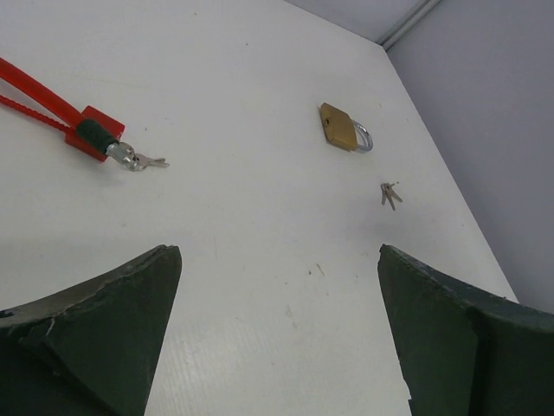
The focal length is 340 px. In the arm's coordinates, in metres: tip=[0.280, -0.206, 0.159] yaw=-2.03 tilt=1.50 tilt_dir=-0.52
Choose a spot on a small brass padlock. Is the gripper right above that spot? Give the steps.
Small brass padlock: pixel (339, 127)
Going straight down, the gripper lands at: (163, 325)
Offset right in the picture: about 0.186 m
Offset up in the picture: about 0.304 m
Picture right, in the arm's axes = (cos(yaw), sin(yaw)) = (cos(-2.03), sin(-2.03)) = (-0.443, -0.896)
Picture up, in the arm's axes = (-sin(yaw), cos(yaw)) = (0.896, -0.443)
Move = offset right * picture right + offset up * picture up = 0.186 * (-0.443, -0.896) + 0.304 * (0.896, -0.443) = (0.190, -0.301) m
New position = tip + move = (0.280, -0.206) + (0.190, -0.301) = (0.470, -0.507) m
Distance to move = sqrt(0.190^2 + (-0.301)^2) = 0.356 m
Lined up (within 0.02 m)? 0.356 >= 0.02, so no
